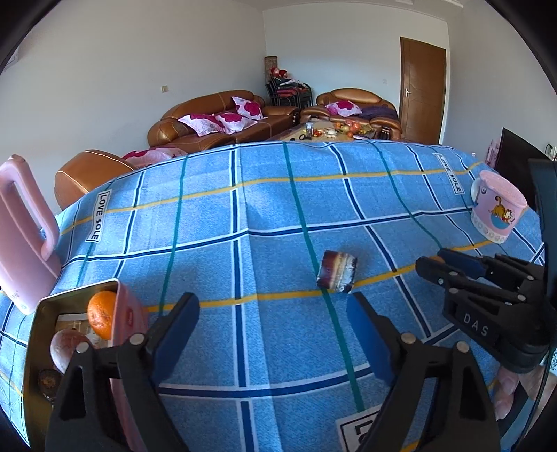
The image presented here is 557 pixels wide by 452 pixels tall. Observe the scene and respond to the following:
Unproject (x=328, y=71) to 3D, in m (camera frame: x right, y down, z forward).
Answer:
(1.011, -3.021, 2.892)

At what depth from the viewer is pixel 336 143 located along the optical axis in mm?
310

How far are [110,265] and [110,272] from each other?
0.014 metres

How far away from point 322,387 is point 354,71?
424.4 cm

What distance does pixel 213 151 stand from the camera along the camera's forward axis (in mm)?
303

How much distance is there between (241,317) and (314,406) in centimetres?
9.2

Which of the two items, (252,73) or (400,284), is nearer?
(400,284)

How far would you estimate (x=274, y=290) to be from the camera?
181 mm

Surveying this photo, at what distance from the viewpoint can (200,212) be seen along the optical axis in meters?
0.259

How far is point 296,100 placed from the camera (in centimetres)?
306.9

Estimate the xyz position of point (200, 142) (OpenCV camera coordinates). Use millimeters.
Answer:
(-638, -850, 1677)

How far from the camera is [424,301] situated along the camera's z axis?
0.508 feet

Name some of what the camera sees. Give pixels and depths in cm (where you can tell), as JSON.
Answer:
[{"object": "orange", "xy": [101, 313], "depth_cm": 12.8}, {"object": "tin", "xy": [38, 334]}]

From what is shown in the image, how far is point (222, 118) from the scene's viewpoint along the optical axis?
2082mm

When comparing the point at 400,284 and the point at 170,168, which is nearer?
the point at 400,284

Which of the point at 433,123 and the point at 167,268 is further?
the point at 433,123

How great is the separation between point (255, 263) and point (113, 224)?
226mm

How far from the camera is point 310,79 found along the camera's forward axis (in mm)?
3116
